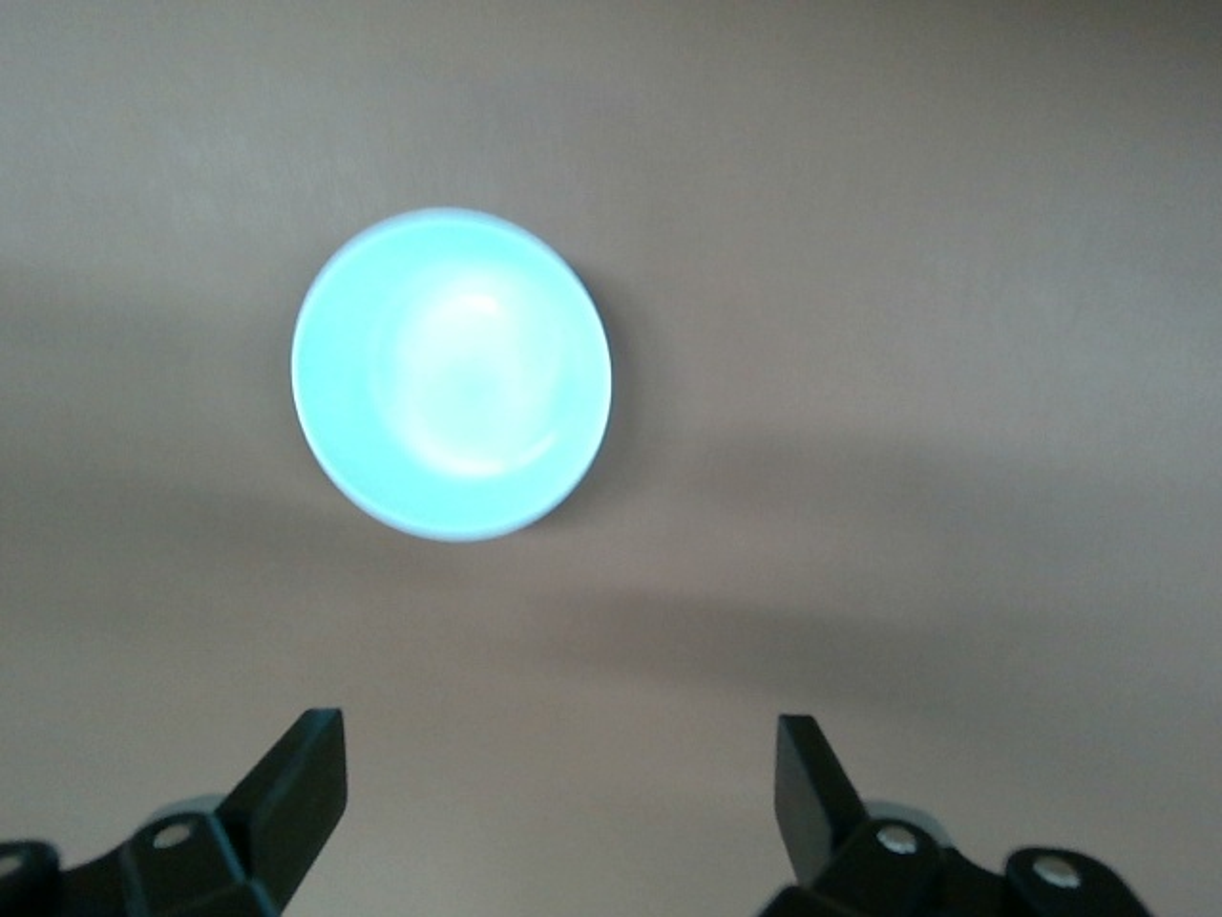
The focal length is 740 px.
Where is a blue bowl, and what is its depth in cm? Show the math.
Location: (451, 362)
Edge pixels: (451, 209), (451, 539)
Size in pixels = 539 - 209 = 330 px
True size ~ 12.1 cm
Distance from the camera = focal length * true size / size in pixels = 740 * 12.1 / 330 = 27.1 cm
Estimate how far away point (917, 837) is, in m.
0.103
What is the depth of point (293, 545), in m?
0.327
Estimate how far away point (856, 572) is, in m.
0.323
